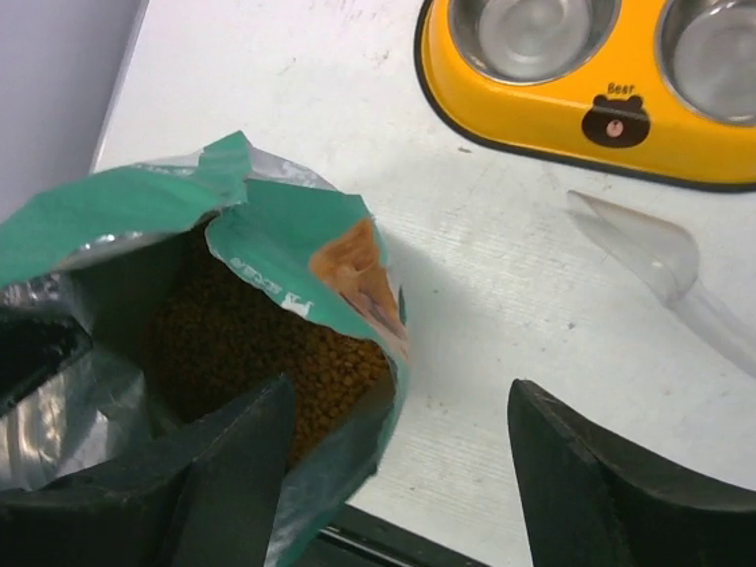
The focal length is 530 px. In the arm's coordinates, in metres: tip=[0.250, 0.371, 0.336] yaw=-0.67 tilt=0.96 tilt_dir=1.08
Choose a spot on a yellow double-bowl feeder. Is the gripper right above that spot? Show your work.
Yellow double-bowl feeder: pixel (714, 94)
Spot straight below the gripper: (497, 368)
Gap right in the image ≈ 0.177 m
Gap up in the image ≈ 0.222 m
Image right, in the arm's axes = (cos(yaw), sin(yaw)) = (cos(-0.67), sin(-0.67)) = (0.784, -0.621)
Image up, in the arm's axes = (-sin(yaw), cos(yaw)) = (0.621, 0.784)
Move = gap right · image right + gap up · image up = 0.177 · (0.784, -0.621) + 0.222 · (0.621, 0.784) = (0.277, 0.064) m
Goal = tip + move = (0.250, 0.371) + (0.277, 0.064) = (0.527, 0.435) m
Length of the move = √(0.277² + 0.064²) = 0.284 m
Lined up (within 0.02 m)? 0.284 ≥ 0.02, so no
